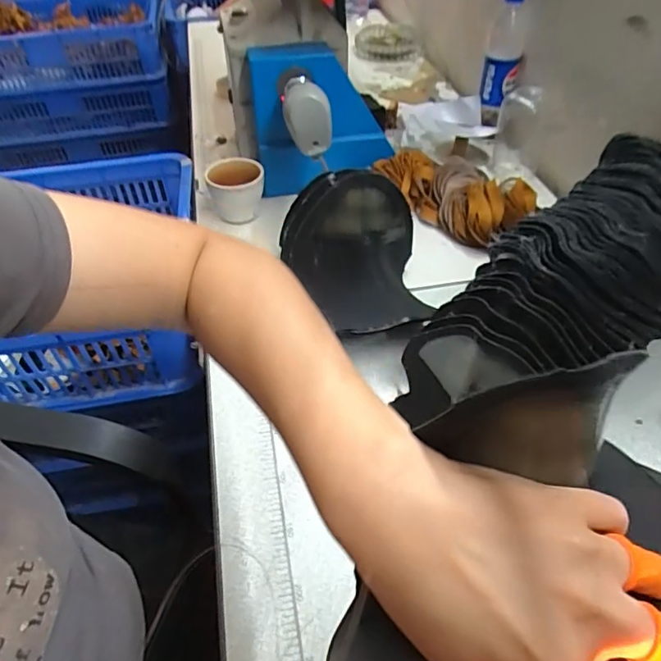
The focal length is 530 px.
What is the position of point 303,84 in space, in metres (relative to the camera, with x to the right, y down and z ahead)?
(-0.035, -0.310, 0.665)

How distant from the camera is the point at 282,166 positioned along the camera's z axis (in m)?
0.745

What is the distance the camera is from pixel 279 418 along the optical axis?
0.835 feet

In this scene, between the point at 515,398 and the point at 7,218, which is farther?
the point at 7,218

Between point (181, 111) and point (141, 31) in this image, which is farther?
point (181, 111)

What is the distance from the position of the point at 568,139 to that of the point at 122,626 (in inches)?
31.91

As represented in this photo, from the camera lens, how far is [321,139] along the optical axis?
68.0 centimetres

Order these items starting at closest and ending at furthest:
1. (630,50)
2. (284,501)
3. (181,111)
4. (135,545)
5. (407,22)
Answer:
(284,501) < (135,545) < (630,50) < (407,22) < (181,111)

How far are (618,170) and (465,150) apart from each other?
0.383 meters

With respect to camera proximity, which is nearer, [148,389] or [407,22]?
[148,389]

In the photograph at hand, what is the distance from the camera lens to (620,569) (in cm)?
19.2

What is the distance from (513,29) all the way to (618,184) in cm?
46.1

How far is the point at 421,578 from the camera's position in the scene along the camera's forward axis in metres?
0.189

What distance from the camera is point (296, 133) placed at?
0.673 meters

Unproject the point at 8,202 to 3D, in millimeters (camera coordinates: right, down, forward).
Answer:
(-154, -62, 252)

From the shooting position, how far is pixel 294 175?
75.2 cm

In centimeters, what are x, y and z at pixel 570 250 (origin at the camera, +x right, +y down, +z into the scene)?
(18.5, -6.2, 40.6)

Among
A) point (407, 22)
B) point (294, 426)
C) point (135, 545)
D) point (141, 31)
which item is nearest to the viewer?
point (294, 426)

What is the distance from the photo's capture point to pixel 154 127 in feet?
5.018

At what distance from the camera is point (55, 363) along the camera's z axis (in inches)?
25.81

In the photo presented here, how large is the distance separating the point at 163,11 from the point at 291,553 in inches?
60.24

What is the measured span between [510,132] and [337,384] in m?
0.752

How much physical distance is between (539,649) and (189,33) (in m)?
1.472
